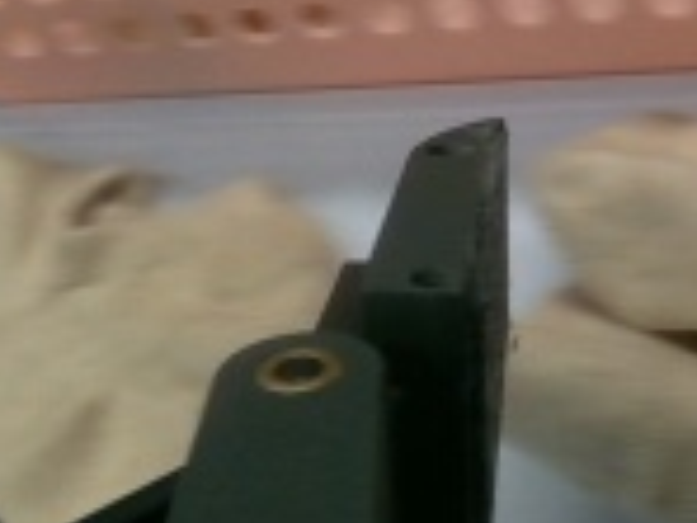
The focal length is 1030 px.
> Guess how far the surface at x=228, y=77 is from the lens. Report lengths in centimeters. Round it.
about 24 centimeters
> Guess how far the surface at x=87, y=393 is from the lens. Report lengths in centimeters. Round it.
about 20 centimeters
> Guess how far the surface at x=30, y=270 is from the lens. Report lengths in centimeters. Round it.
about 23 centimeters
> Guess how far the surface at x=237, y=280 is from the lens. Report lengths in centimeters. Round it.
about 20 centimeters
